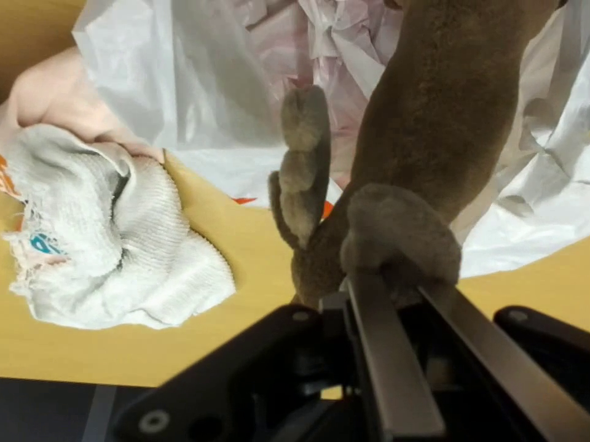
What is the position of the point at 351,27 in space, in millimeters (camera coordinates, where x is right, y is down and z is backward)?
(45, -154, -358)

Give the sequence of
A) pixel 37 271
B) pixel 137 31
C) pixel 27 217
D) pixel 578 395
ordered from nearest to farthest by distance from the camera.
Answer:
pixel 578 395, pixel 137 31, pixel 27 217, pixel 37 271

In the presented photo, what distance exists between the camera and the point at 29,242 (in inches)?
19.44

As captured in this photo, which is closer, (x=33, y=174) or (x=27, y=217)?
(x=33, y=174)

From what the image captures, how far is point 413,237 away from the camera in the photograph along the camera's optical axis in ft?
0.44

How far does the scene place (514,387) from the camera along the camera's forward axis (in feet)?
0.28

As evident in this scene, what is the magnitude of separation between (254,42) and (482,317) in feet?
1.06

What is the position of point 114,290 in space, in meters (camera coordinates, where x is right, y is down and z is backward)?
(-0.201, 0.078, -0.503)

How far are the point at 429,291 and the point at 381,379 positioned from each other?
53 mm

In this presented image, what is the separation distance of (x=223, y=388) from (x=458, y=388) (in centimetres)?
5.0

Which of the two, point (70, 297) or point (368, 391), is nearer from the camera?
point (368, 391)

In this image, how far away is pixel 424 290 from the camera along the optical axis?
13.2cm

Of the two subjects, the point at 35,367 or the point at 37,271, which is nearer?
the point at 37,271

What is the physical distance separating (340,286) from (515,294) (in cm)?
58.2

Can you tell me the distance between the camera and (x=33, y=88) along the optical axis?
0.35m

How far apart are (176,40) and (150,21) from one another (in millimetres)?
18

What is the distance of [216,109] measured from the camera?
29.4 centimetres

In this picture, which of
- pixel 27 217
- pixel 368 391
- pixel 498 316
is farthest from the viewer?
pixel 27 217

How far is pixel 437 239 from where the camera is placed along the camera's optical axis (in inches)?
5.25

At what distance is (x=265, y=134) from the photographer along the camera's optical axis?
307mm

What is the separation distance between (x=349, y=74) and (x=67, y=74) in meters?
0.23

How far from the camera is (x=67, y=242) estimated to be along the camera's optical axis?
1.442 ft

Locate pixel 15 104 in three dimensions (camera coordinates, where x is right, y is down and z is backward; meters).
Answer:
(-0.217, -0.091, -0.353)
